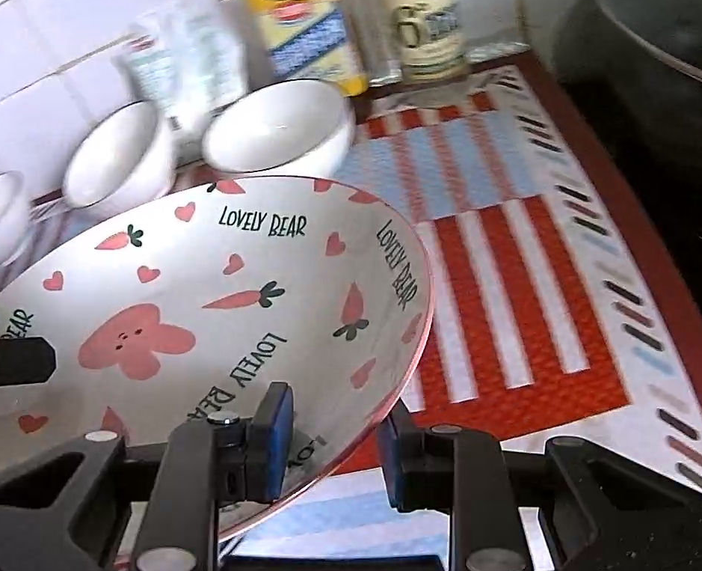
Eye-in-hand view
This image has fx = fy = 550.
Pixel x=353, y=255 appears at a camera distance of 19.5 centimetres.
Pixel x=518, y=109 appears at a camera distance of 44.2 centimetres.
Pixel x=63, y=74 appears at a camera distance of 47.0 centimetres.
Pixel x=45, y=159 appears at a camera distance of 54.1 centimetres.
